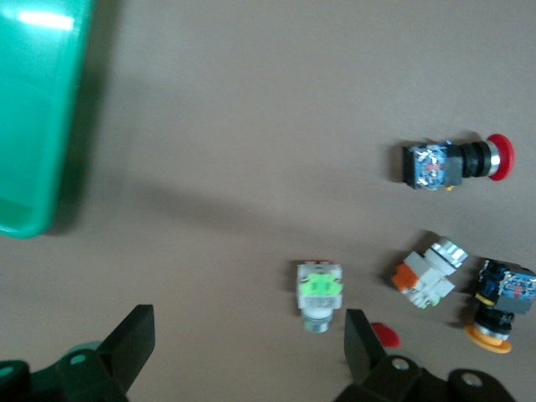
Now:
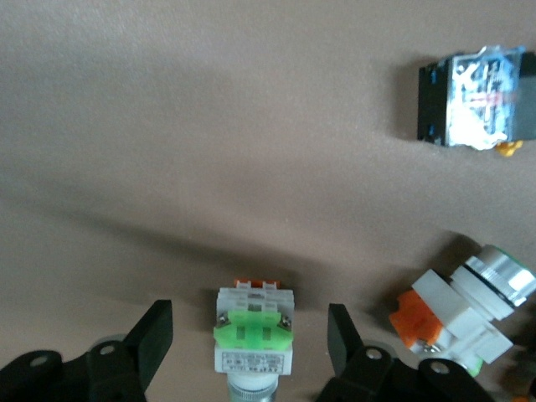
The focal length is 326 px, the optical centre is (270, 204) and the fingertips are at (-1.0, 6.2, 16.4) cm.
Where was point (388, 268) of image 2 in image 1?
[390, 251]
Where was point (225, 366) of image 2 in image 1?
[305, 305]
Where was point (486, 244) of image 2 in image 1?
[442, 236]
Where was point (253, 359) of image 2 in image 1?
[319, 301]
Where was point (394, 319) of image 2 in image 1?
[394, 279]
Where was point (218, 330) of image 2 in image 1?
[301, 285]
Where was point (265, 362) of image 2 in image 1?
[326, 302]
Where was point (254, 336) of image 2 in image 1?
[320, 288]
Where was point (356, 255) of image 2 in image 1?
[372, 244]
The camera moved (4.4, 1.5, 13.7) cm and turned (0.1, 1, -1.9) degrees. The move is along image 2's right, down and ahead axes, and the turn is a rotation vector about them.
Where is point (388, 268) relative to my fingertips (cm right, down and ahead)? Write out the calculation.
In image 1: (390, 251)
Lens distortion: small
With the camera's turn undone = (390, 251) rotated by (-0.1, -1, 1.9) degrees = (382, 255)
Disparity in y = 255 − 268 = -13 px
Pixels from centre = 255 − 204 = 51 px
Depth = (focal length × move down − pixels from centre × move ahead) / disparity = (326 × 1.5 − 51 × 13.7) / (-13) = (489 − 698.7) / (-13) = -209.7 / (-13) = 16.1 cm
Right of the camera = (x − centre x) × depth / focal length = (388 − 270) × 16.1 / 326 = 5.8 cm
Down from the camera = (y − centre y) × depth / focal length = (268 − 204) × 16.1 / 326 = 3.2 cm
From the fingertips = (right, down, depth) − fingertips = (5.8, 3.2, 16.1) − (-1.0, 6.2, 16.4) = (6.8, -3.0, -0.3) cm
Between the fingers? no
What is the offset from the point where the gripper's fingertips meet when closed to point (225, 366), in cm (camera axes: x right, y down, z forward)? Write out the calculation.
In image 1: (305, 305)
Lens distortion: small
With the camera's turn undone = (305, 305) rotated by (-0.1, -1, 1.9) degrees = (296, 306)
Disparity in x = 296 − 225 = 71 px
Pixels from centre = 296 − 270 = 26 px
Depth = (focal length × move right − pixels from centre × move ahead) / disparity = (326 × 4.4 − 26 × 13.7) / 71 = (1434.4 − 356.2) / 71 = 1078.2 / 71 = 15.2 cm
Right of the camera = (x − centre x) × depth / focal length = (225 − 270) × 15.2 / 326 = -2.1 cm
Down from the camera = (y − centre y) × depth / focal length = (366 − 204) × 15.2 / 326 = 7.6 cm
From the fingertips = (right, down, depth) − fingertips = (-2.1, 7.6, 15.2) − (-1.0, 6.2, 16.4) = (-1.1, 1.4, -1.2) cm
Between the fingers? maybe
